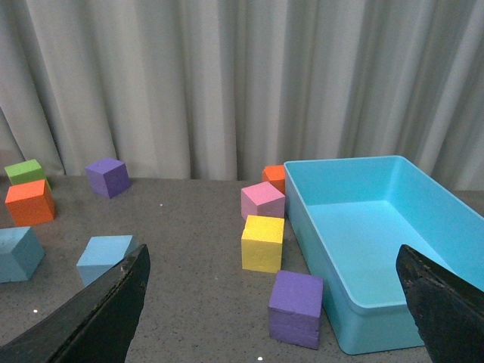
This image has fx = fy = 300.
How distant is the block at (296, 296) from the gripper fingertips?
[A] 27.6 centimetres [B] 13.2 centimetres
[A] 27.6 centimetres

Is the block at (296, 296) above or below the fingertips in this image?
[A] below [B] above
[A] below

